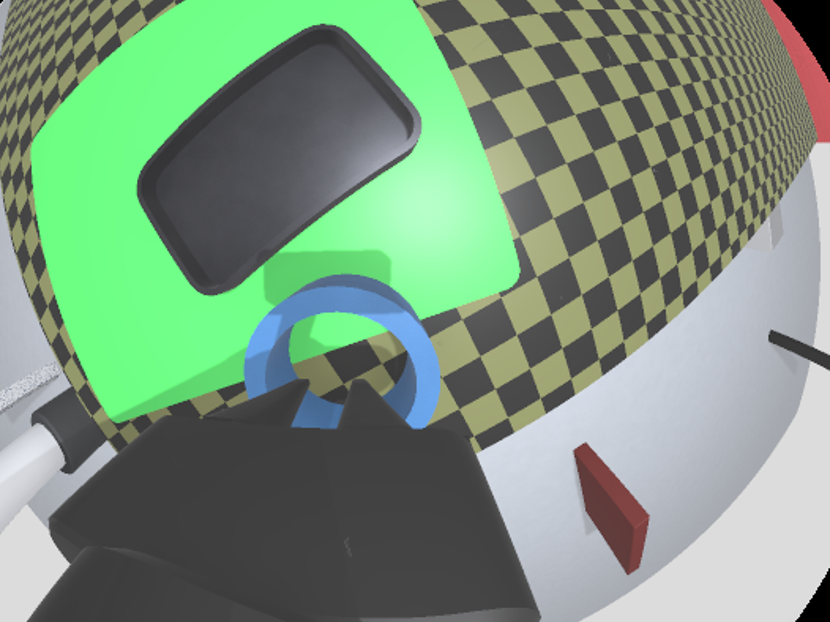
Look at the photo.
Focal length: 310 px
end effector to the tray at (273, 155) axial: 4.0cm.
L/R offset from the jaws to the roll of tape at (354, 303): Right: 1.2cm.
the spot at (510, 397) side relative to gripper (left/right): Right.
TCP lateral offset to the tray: Left: 4.0cm.
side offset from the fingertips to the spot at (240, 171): Left: 6.1cm.
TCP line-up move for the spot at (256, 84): Left: 5.5cm, up: 17.4cm.
